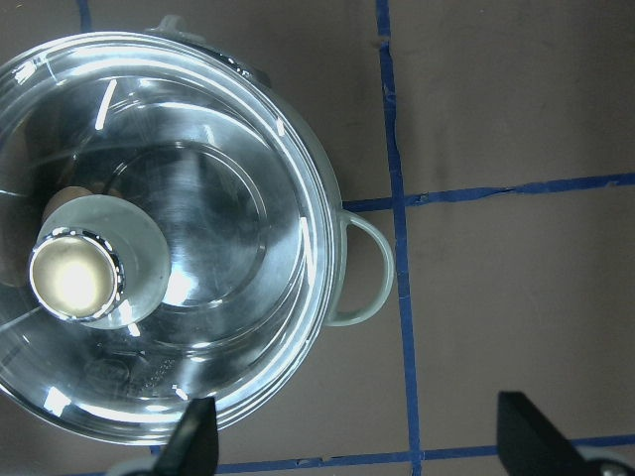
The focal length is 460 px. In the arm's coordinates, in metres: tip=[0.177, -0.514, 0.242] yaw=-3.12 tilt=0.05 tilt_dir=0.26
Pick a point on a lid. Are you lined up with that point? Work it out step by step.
Lid: at (137, 119)
Where the gripper would land: (349, 310)
Error right in the image ≈ -0.146 m
Error up in the image ≈ 0.126 m
Image right, in the arm's axes = (cos(yaw), sin(yaw)) = (cos(-3.12), sin(-3.12)) = (-1.000, -0.022)
Image up, in the arm's axes = (-sin(yaw), cos(yaw)) = (0.022, -1.000)
Move = error right * image right + error up * image up = -0.146 * (-1.000, -0.022) + 0.126 * (0.022, -1.000) = (0.149, -0.123) m
Target = tip + move = (0.177, -0.514) + (0.149, -0.123) = (0.326, -0.637) m
Distance to move = sqrt(0.149^2 + (-0.123)^2) = 0.193 m
Lined up (within 0.02 m)? 0.193 >= 0.02, so no
